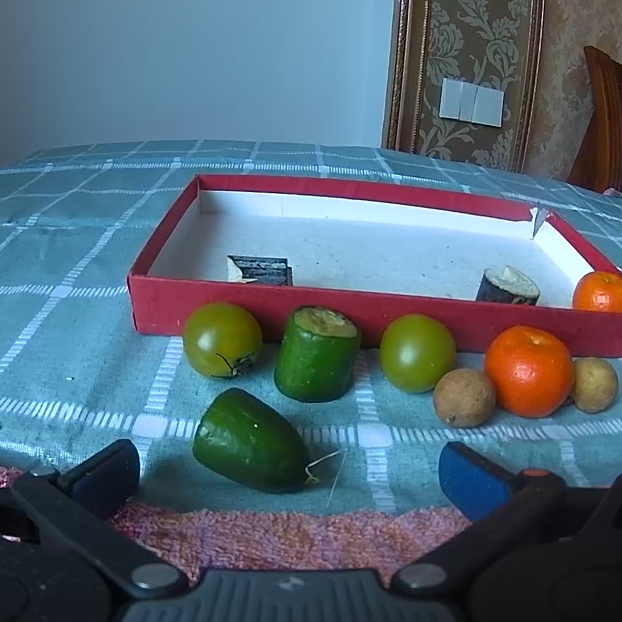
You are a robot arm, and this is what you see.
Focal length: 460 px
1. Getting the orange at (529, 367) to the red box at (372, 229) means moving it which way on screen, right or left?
left
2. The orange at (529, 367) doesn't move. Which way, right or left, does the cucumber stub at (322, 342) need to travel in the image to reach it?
right
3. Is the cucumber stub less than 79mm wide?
Yes.
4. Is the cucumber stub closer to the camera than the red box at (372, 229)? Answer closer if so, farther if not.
closer
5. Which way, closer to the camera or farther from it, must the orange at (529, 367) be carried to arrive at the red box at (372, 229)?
farther
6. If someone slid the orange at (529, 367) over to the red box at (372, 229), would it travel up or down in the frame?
up
